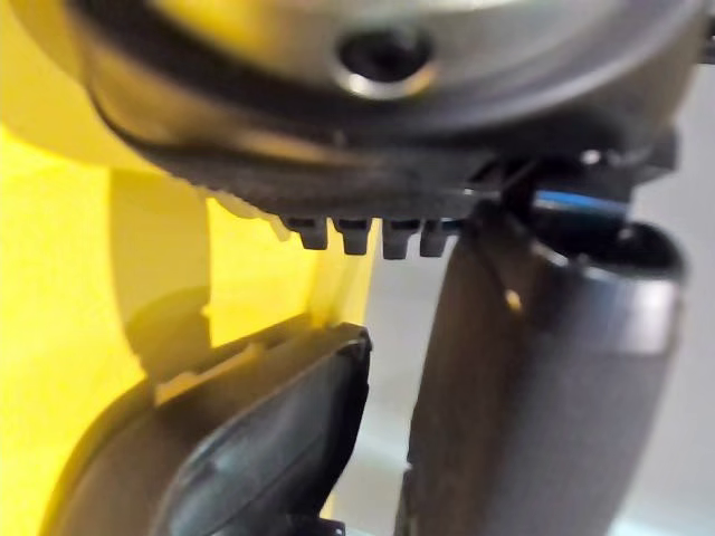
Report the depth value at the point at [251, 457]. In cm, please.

8.8 cm.

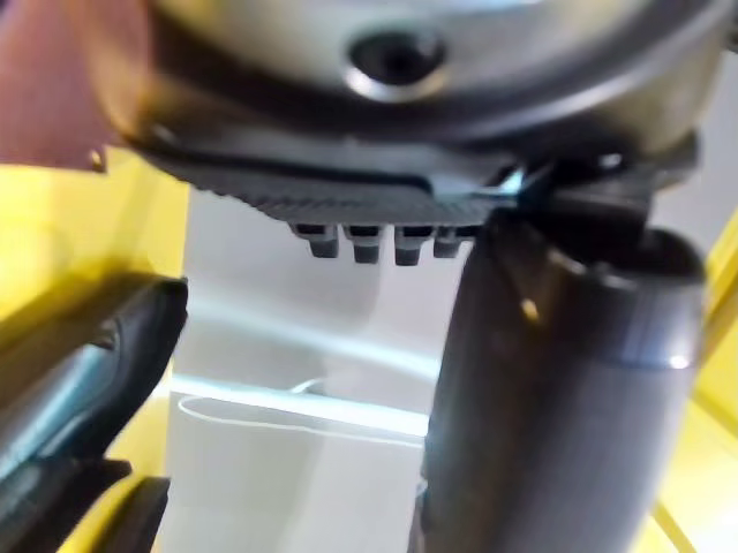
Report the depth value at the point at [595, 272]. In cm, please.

4.7 cm.

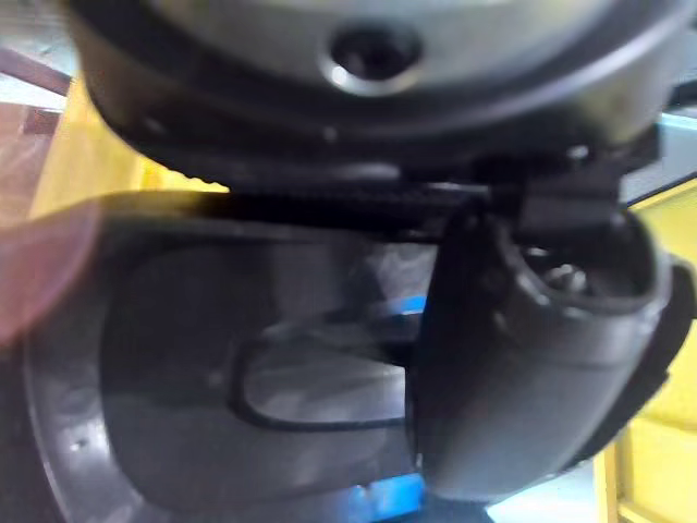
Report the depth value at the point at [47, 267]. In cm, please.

7.8 cm.

